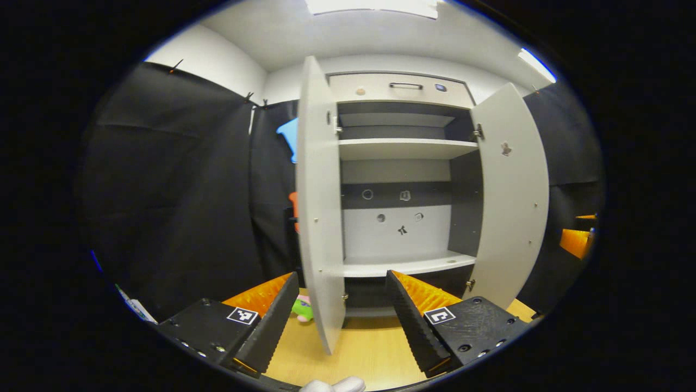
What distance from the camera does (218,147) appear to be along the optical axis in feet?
2.18

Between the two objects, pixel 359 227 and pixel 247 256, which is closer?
pixel 359 227

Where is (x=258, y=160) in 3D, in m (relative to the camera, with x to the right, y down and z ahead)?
(-0.499, -0.246, 0.882)

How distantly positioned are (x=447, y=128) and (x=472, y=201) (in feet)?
1.10

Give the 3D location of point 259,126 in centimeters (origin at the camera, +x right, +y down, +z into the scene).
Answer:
(-52.8, -50.0, 88.4)

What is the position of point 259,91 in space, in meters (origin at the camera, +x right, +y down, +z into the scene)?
(-0.845, -1.190, 1.253)

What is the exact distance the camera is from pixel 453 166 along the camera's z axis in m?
0.57

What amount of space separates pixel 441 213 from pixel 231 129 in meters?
1.12

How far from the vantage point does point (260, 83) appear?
123.1 centimetres

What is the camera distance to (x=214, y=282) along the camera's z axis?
58.2 cm

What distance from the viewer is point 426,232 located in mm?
636

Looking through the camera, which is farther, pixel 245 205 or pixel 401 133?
pixel 245 205

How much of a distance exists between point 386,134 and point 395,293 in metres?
0.63

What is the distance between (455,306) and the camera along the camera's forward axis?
0.208 ft

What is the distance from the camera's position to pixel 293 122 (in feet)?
2.85

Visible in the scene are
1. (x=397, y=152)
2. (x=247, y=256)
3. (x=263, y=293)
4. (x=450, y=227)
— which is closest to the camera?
(x=263, y=293)

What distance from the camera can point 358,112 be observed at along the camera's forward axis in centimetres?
47.7

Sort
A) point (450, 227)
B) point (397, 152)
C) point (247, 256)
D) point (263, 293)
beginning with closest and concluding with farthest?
point (263, 293), point (397, 152), point (450, 227), point (247, 256)

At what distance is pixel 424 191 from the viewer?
633 mm

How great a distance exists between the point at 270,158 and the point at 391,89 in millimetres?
749

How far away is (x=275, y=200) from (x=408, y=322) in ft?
3.00

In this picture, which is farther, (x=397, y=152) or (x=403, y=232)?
(x=403, y=232)

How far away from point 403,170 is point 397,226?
0.815 feet
